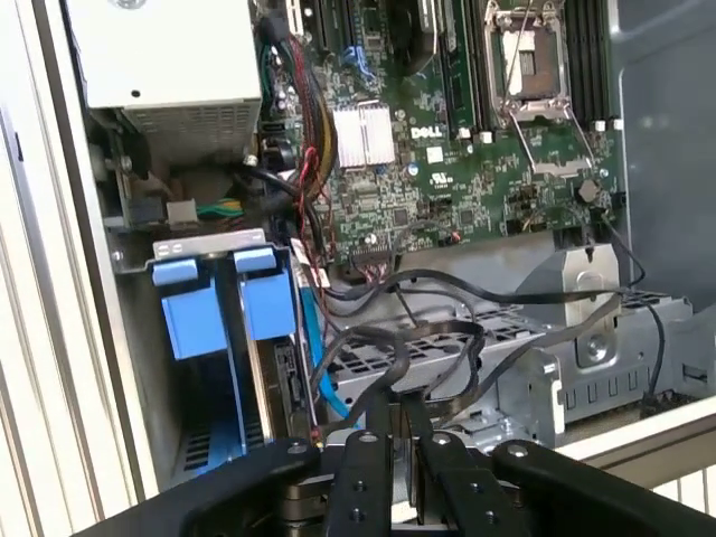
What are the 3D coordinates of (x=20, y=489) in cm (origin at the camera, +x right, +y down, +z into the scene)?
(-23.2, 14.8, 30.2)

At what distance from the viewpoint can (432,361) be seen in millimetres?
282

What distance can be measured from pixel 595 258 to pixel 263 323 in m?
0.24

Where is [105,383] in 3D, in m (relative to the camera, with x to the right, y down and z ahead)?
(-0.180, 0.078, 0.314)

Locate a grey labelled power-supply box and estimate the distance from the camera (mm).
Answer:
[169,50], 164 mm

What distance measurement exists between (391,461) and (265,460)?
1.12 inches

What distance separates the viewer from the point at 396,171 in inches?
13.66

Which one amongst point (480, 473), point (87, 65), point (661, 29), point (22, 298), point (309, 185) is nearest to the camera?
point (480, 473)

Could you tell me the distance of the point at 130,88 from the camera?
16.1 cm

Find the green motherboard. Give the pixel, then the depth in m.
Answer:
(448, 168), 0.361 m

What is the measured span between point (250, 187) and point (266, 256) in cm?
12.2

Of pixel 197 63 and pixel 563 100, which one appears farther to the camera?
pixel 563 100

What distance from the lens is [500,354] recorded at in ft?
0.95

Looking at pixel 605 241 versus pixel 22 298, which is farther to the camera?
pixel 605 241

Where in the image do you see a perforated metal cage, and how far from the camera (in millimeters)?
[515,395], 272 millimeters

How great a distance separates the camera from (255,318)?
0.620ft

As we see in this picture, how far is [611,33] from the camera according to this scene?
1.299 ft

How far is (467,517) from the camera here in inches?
3.00

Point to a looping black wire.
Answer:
[414, 331]

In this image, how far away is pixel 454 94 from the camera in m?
0.35

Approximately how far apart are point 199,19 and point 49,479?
32.0 cm
